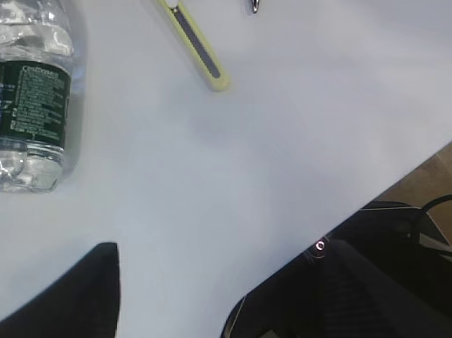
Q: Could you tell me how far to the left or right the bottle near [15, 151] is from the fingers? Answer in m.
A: left 0.127
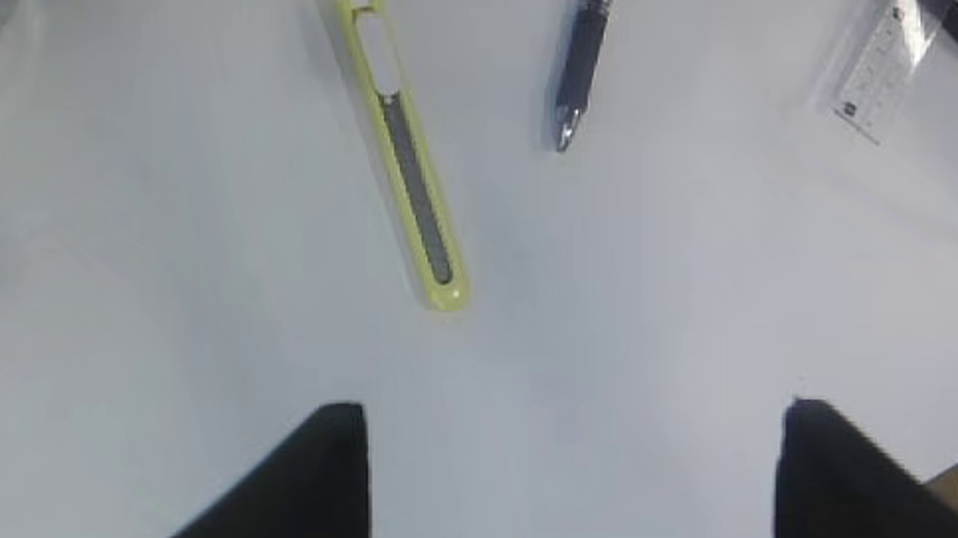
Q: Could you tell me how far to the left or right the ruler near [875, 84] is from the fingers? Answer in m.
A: right 0.129
